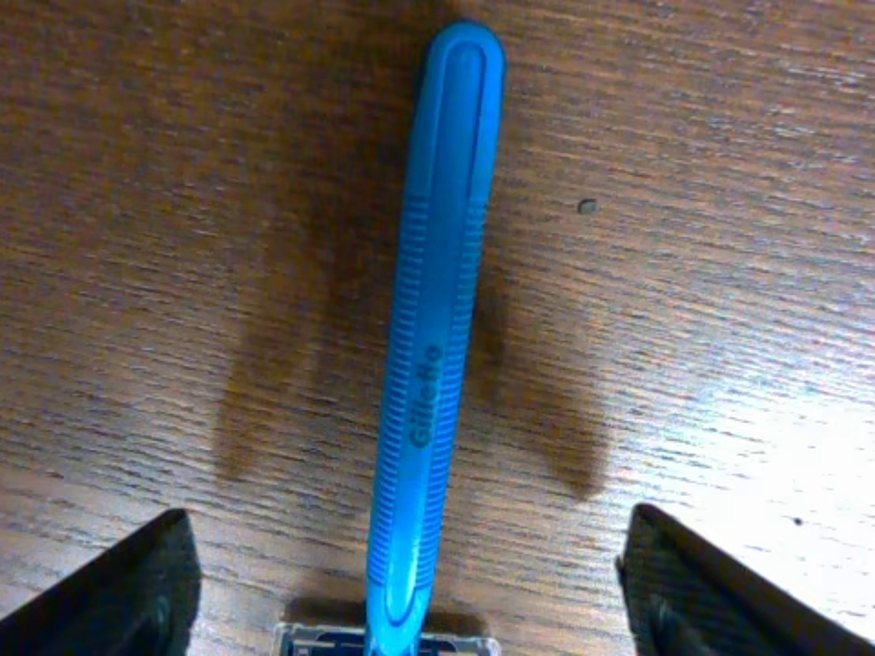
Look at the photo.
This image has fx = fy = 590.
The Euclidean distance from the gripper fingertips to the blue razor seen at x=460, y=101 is 6.6 cm.
